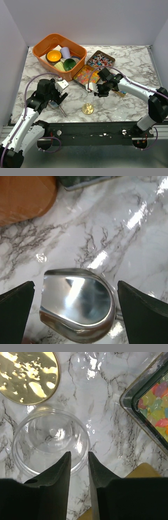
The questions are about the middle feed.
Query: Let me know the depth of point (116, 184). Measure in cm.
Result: 27.2 centimetres
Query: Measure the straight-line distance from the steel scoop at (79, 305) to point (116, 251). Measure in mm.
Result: 114 millimetres
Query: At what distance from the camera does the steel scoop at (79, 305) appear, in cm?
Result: 26.3 centimetres
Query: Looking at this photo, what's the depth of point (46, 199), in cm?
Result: 26.1 centimetres
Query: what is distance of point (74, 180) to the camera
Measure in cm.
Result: 25.9 centimetres
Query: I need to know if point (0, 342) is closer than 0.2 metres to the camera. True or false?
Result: true
